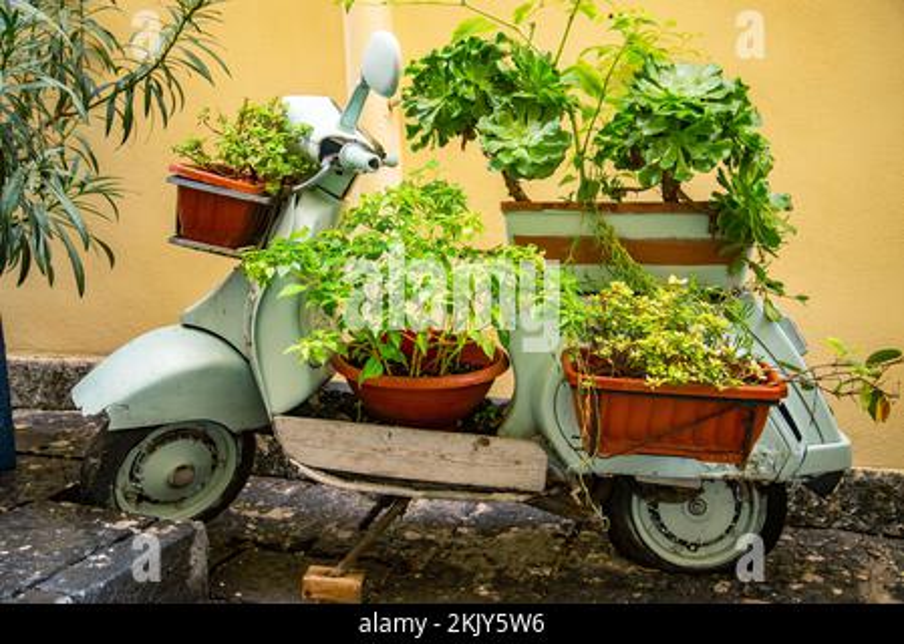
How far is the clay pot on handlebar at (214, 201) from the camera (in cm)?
276.8
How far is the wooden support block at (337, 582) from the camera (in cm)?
264.3
